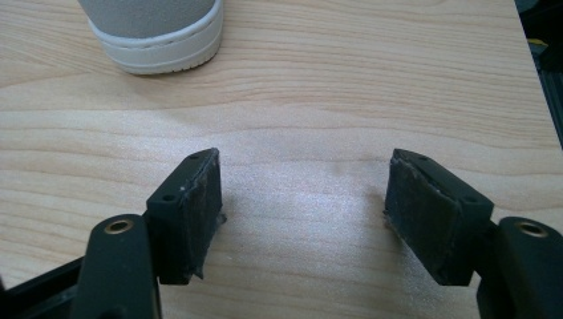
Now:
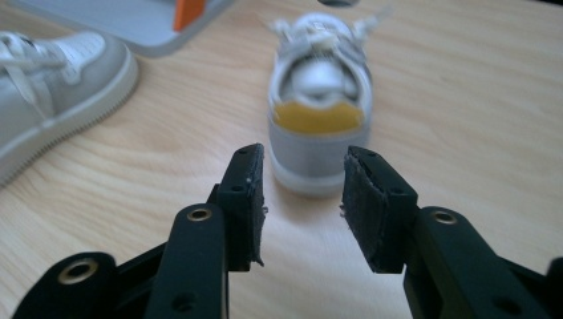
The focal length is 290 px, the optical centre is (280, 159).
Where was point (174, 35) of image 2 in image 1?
out of view
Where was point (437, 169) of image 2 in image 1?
[324, 20]
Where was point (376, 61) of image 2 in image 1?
out of view
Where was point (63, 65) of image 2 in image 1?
out of view
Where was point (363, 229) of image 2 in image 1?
on the gripper
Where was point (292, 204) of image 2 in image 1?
[144, 91]
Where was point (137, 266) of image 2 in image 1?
on the gripper
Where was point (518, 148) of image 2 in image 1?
out of view
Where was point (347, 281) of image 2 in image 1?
[221, 158]
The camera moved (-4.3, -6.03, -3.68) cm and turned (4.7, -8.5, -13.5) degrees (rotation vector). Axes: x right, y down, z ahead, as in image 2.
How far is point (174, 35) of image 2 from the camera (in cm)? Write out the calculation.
Match in image 1: out of view, so can't triangulate
Depth by eye ≈ 26.2 cm
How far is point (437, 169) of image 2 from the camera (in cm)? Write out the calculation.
Match in image 1: (324, 20)
Lens distortion: small
Corrected for the turn = (324, 20) rotated by (-4.7, 8.5, 13.5) degrees = (396, 62)
Disparity in y = 62 − 169 = -107 px
Pixels from centre = 62 − 159 = -97 px
Depth = (focal length × move down − pixels from centre × move ahead) ÷ disparity = (290 × (-6.03) − (-97) × (-3.68)) ÷ (-107) = (-1748.7 − 356.96) ÷ (-107) = -2105.66 ÷ (-107) = 19.7 cm
